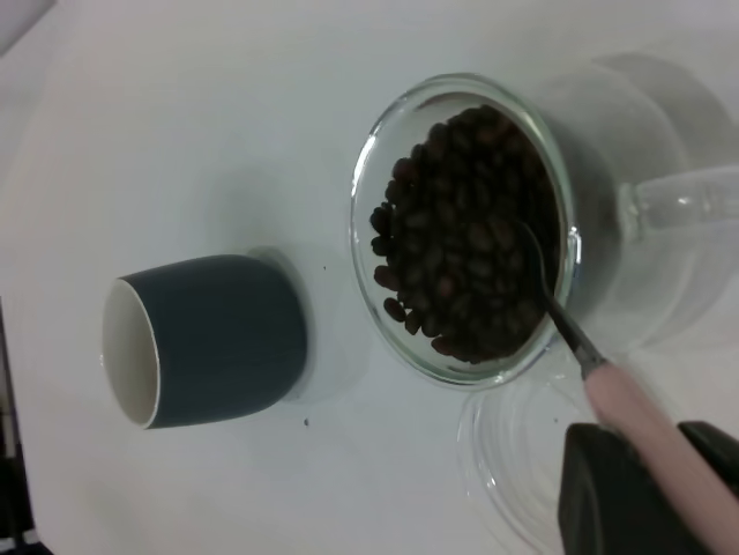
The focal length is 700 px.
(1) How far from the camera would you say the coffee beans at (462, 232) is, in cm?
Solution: 21.2 centimetres
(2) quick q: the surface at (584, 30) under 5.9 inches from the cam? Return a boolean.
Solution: false
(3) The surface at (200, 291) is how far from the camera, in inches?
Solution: 14.2 inches
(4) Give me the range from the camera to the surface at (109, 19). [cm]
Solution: 54.7 centimetres
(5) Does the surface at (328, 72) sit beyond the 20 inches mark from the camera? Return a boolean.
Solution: false
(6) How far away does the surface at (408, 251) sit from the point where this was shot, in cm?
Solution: 22.7 centimetres
